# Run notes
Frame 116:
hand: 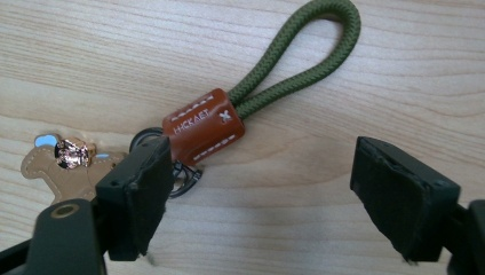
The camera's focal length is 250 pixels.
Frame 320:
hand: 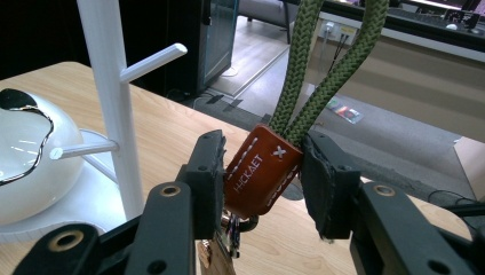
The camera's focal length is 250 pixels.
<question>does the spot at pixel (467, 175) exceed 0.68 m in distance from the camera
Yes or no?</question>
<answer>yes</answer>
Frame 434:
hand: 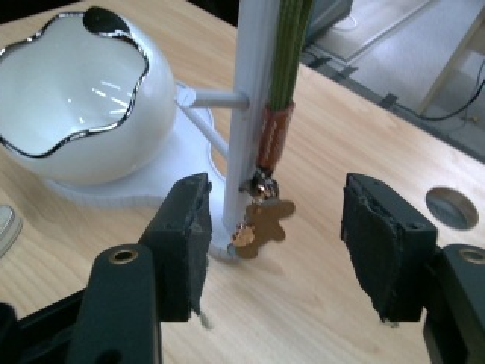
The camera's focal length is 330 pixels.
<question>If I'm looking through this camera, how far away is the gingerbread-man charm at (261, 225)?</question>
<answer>Looks like 0.203 m.</answer>
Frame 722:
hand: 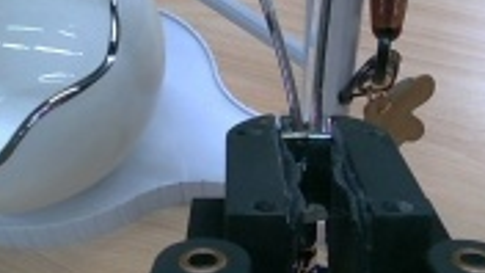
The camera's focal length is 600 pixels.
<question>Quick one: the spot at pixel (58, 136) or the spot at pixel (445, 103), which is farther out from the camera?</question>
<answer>I'd go with the spot at pixel (445, 103).</answer>
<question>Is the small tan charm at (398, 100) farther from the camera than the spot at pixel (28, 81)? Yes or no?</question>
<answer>no</answer>
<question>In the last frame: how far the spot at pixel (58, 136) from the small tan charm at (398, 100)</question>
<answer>They're about 0.124 m apart.</answer>
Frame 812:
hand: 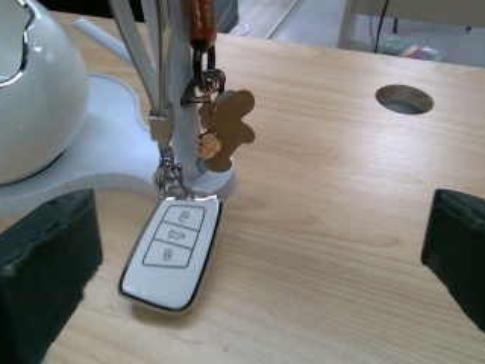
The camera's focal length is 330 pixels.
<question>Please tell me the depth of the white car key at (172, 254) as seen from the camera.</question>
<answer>Estimated at 0.166 m.</answer>
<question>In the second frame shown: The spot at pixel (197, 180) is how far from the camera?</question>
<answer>0.072 m, roughly.</answer>
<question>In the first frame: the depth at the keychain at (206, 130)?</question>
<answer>About 0.110 m.</answer>
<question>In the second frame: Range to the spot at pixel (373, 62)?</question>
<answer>It's 1.201 m away.</answer>
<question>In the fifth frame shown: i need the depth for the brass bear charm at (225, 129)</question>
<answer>0.191 m or so.</answer>
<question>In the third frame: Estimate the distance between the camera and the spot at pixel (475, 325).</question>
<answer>Roughly 0.052 m.</answer>
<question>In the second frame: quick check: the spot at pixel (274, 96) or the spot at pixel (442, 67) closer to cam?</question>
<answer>The spot at pixel (442, 67), it seems.</answer>
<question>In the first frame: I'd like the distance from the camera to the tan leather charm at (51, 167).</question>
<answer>The depth is 0.125 m.</answer>
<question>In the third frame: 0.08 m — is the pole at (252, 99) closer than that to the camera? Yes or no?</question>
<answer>no</answer>
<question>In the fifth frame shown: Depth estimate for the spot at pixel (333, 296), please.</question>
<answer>Maybe 0.174 m.</answer>
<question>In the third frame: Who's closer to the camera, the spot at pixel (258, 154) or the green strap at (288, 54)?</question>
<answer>The green strap at (288, 54) is nearer.</answer>
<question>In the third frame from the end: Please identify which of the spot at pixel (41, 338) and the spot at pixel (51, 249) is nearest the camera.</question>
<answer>Looks like the spot at pixel (41, 338).</answer>
